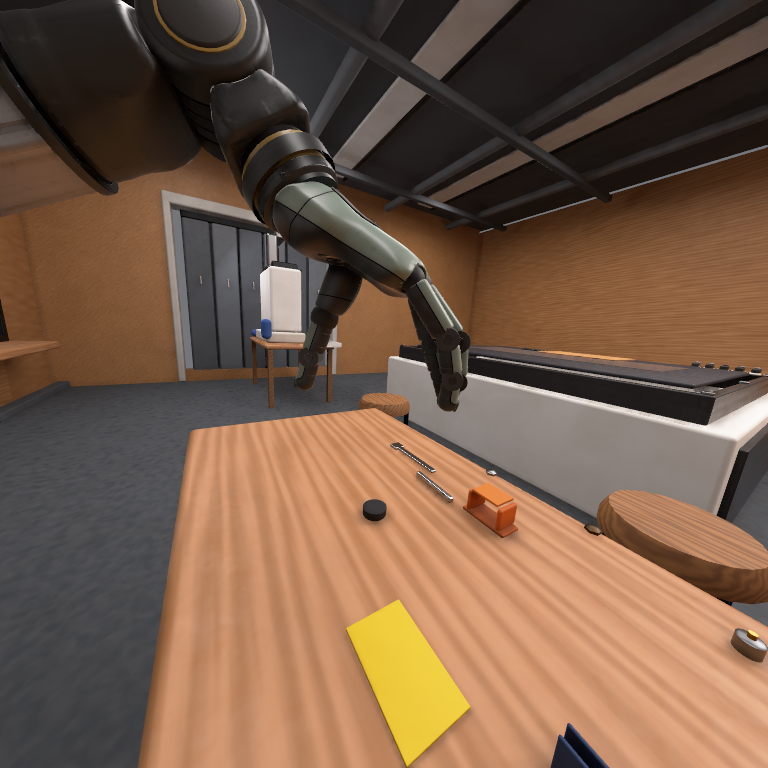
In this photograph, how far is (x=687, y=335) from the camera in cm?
432.6

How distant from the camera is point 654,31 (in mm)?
2339

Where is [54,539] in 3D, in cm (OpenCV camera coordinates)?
(-157.7, 74.4, 134.8)

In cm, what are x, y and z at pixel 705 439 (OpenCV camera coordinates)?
(149.8, 25.9, 131.3)

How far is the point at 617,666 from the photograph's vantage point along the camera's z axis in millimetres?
329

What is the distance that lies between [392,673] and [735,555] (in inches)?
39.71

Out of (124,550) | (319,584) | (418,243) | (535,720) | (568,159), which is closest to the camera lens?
(535,720)

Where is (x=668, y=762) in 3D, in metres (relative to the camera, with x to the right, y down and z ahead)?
(0.259, 0.345, 0.257)

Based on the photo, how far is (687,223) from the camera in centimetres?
425.6

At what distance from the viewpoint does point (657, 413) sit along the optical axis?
1517 millimetres

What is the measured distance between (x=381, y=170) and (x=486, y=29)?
2578 mm

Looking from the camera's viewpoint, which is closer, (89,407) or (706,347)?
(89,407)

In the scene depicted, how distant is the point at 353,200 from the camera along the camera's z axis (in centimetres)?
542.2

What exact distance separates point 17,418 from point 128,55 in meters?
4.324

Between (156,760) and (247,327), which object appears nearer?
(156,760)

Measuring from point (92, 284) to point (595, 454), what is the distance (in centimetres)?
594.3

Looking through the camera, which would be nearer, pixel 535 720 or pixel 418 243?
pixel 535 720

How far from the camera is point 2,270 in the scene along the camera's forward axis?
3.050 meters

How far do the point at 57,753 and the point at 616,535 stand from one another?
159.8 cm

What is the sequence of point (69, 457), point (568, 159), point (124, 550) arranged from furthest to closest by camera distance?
1. point (568, 159)
2. point (69, 457)
3. point (124, 550)

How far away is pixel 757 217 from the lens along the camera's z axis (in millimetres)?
3717

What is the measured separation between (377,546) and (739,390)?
2.393m

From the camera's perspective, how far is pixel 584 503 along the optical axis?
1.766 metres
